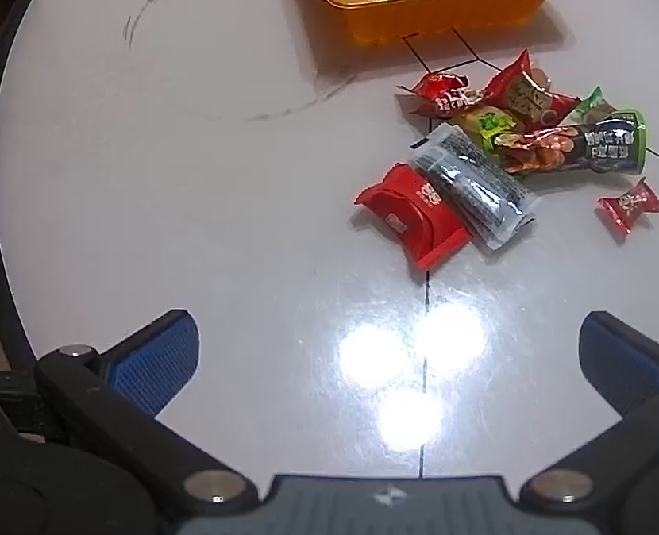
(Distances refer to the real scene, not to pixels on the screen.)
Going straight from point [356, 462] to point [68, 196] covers 25.7 centimeters.
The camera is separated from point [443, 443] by 31.4 centimeters.
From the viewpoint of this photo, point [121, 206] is 38.0 centimeters away.
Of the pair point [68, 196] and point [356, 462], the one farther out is point [68, 196].
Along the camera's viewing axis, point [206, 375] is 33.2 centimeters out.
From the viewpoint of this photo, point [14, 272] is 35.8 centimeters away.
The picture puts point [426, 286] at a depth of 35.6 centimeters.
